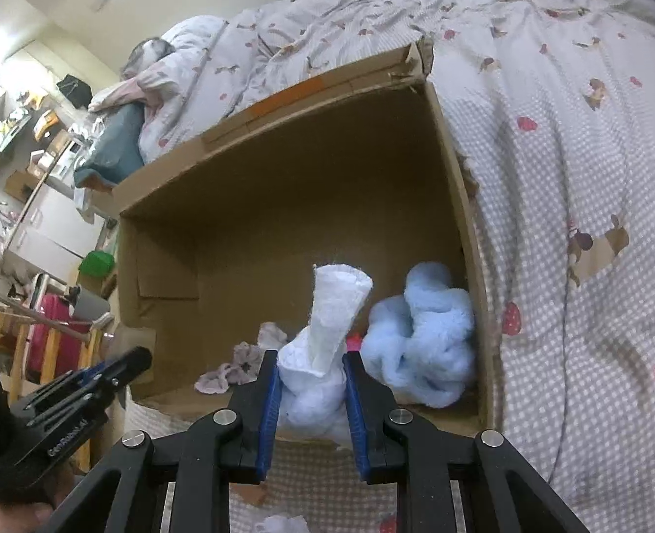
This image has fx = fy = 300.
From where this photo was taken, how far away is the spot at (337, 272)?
roughly 113 millimetres

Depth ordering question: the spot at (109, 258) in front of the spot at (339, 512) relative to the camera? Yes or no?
no

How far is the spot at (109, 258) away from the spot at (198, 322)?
roughly 2042 millimetres

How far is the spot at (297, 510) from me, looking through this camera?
roughly 188 millimetres

